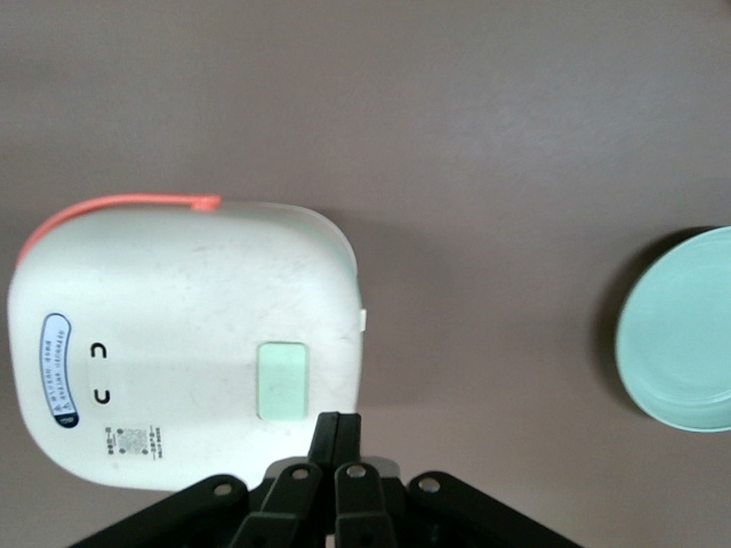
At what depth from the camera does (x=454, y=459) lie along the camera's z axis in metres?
0.446

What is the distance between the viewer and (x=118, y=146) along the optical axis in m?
0.370

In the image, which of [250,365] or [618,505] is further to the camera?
[618,505]

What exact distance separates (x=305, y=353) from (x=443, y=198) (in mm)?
223

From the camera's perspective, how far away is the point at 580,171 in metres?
0.385

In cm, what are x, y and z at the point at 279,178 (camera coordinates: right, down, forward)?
(-7.9, -8.3, 38.0)

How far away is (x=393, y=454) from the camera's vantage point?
1.455 ft

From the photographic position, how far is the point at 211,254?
20.5 centimetres

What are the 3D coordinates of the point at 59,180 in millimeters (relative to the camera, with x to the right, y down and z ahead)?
(-267, -81, 375)

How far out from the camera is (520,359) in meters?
0.423

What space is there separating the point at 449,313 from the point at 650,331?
19.0 centimetres

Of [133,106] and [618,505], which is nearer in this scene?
[133,106]

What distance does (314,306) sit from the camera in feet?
0.698

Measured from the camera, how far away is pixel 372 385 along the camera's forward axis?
0.426m

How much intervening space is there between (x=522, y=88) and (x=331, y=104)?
16.1cm

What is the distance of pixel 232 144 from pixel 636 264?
0.379 meters

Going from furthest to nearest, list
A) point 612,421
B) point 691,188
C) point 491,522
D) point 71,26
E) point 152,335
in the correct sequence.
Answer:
point 612,421
point 691,188
point 71,26
point 152,335
point 491,522
